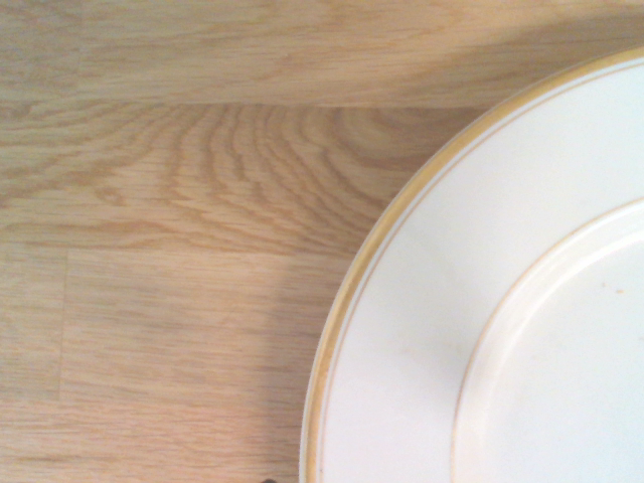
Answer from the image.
Is the spot at (435, 160) further back in the scene than the spot at (309, 93)? True or false?
Answer:
false
Please estimate how far the spot at (435, 160) lies from the spot at (39, 94). Report lengths in centimeters. Just the number.
Answer:
13.5
Measure the spot at (309, 93) to the spot at (575, 114), straight line. Report lengths in centimeters. Just the number.
Answer:
8.4
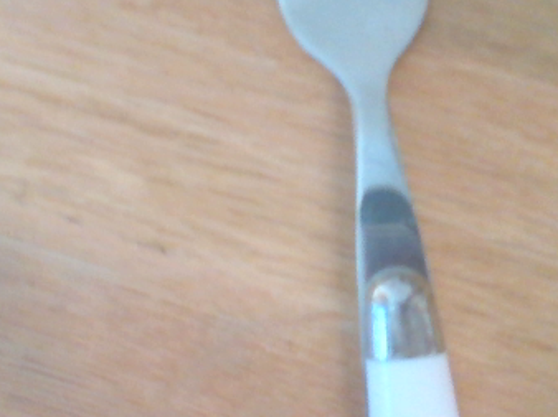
Please estimate how far the spot at (342, 60) lies from the spot at (411, 368). Report lengths in centimeters. Just the number.
Answer:
5.2
Measure the spot at (294, 393) to the spot at (17, 332), straight line. Report lengths in centimeters. Just the number.
Answer:
5.1
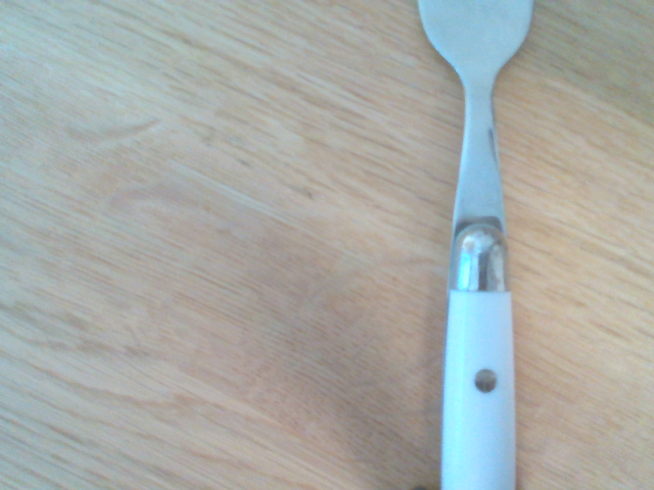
Please estimate how far the spot at (558, 449) lies from the spot at (304, 75). Report lengths in centimeters. Just the number.
Answer:
10.6
Measure the spot at (219, 421) to the spot at (44, 363), straight line. Report lengths in centimeters. Just the number.
Answer:
4.5
